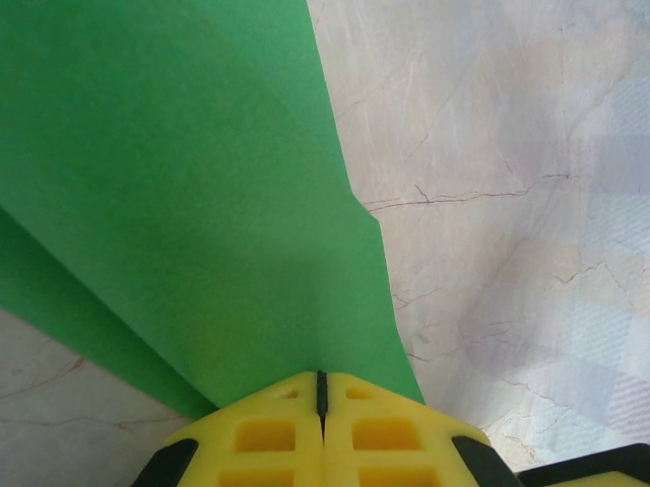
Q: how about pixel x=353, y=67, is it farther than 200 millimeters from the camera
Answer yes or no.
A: no
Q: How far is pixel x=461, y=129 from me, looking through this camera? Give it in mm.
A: approximately 115 millimeters
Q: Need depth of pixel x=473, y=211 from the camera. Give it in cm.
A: approximately 12.6 centimeters
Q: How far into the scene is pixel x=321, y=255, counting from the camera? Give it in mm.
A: approximately 88 millimeters
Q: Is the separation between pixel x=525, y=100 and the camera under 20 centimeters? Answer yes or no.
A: yes
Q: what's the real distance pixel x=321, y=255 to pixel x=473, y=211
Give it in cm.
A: approximately 6.3 centimeters
